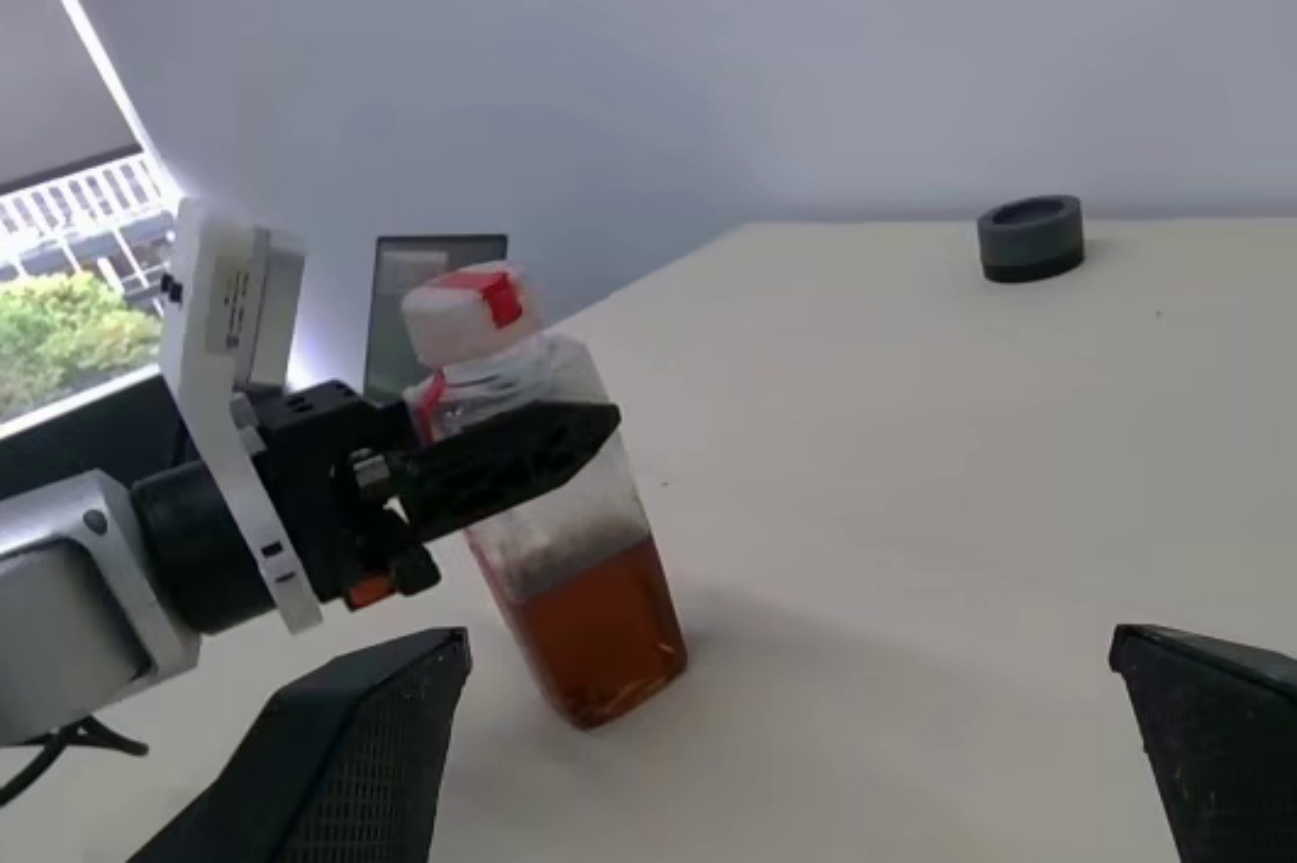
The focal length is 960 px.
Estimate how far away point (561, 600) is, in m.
0.321
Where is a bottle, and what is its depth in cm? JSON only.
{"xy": [569, 561], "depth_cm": 31.6}
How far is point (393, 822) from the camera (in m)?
0.078
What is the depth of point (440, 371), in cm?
28.0
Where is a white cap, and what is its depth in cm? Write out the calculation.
Location: (466, 313)
Edge pixels: (411, 333), (526, 294)
Size in the image = √((526 − 411)² + (333 − 294)²) = 121 px
Real size ≈ 3.5 cm
Depth = focal length × real size ÷ size in the image = 960 × 3.5 ÷ 121 = 27.8 cm
